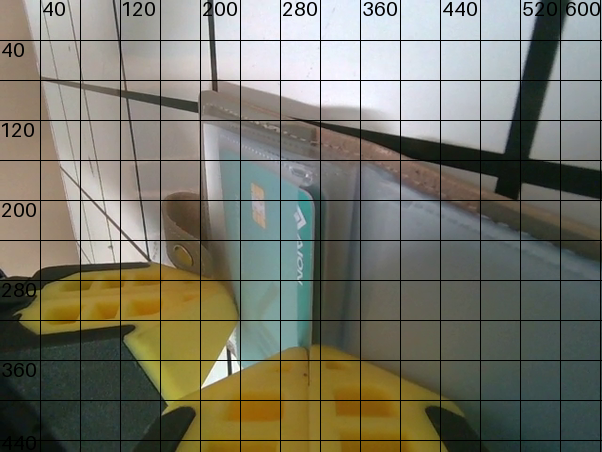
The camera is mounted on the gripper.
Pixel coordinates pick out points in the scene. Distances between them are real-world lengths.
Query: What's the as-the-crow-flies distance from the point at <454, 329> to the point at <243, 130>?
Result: 2.9 in
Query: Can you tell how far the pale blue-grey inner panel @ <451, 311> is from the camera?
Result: 2.6 in
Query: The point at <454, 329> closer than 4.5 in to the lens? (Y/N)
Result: Y
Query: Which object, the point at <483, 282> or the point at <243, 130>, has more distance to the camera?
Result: The point at <243, 130>
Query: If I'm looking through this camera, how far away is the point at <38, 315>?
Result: 4.4 in
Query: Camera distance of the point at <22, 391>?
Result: 3.9 in
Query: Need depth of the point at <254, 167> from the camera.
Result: 3.9 in
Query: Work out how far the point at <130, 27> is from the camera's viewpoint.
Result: 6.8 in
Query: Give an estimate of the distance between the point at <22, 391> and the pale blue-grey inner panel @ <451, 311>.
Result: 4.4 in
